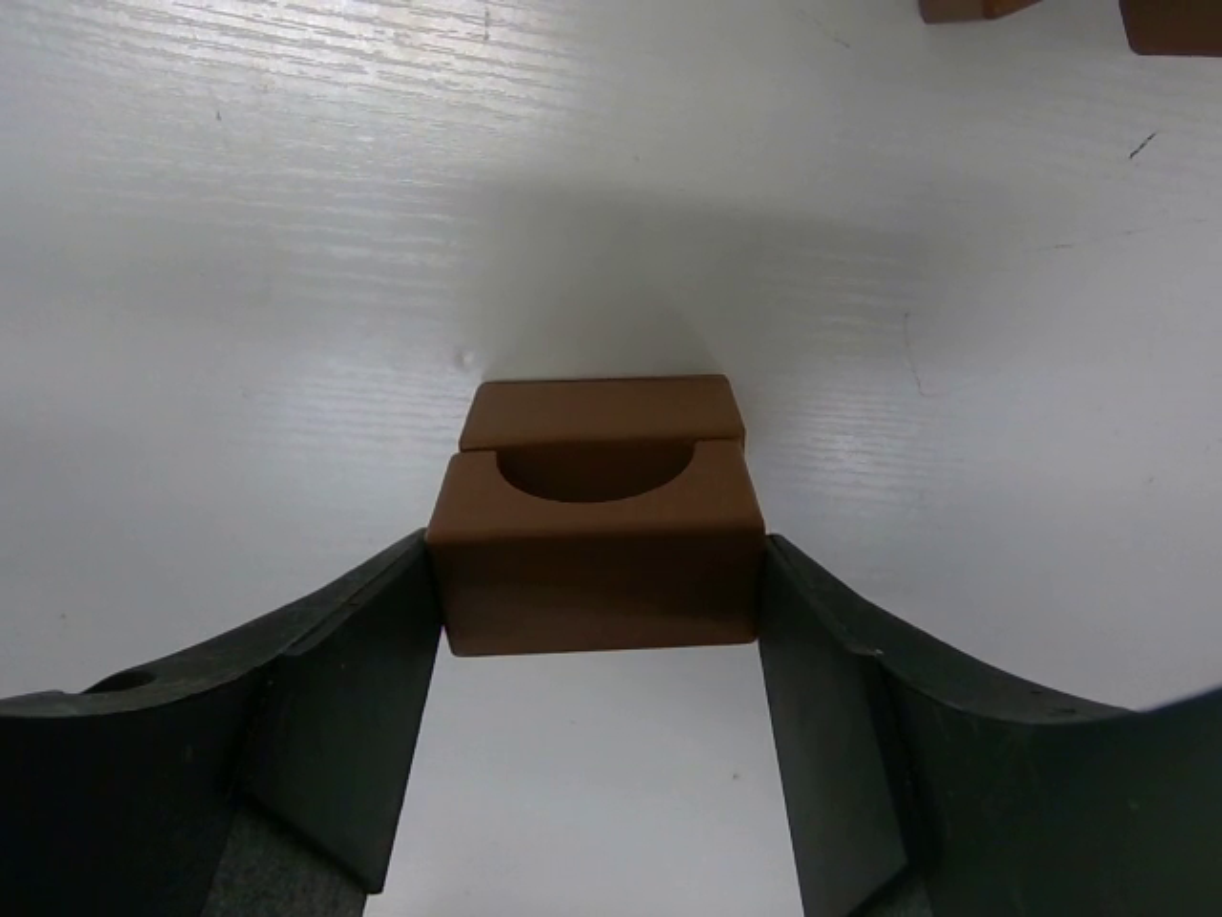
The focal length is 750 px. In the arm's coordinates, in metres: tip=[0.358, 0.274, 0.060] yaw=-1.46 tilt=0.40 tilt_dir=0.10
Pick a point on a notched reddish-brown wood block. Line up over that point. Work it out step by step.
Notched reddish-brown wood block: pixel (596, 524)
Where the gripper would land: (598, 549)
Offset right in the image ≈ 0.001 m
Offset up in the image ≈ 0.014 m
Image right, in the arm's axes = (cos(yaw), sin(yaw)) = (cos(-1.46), sin(-1.46)) = (0.111, -0.994)
Image up, in the arm's axes = (-sin(yaw), cos(yaw)) = (0.994, 0.111)
Move = offset right × image right + offset up × image up = 0.001 × (0.111, -0.994) + 0.014 × (0.994, 0.111) = (0.014, 0.001) m
New position = tip + move = (0.358, 0.274) + (0.014, 0.001) = (0.372, 0.275) m
Length of the move = √(0.014² + 0.001²) = 0.014 m
Lined up to begin with (within 0.02 m)? 0.014 < 0.02, so yes
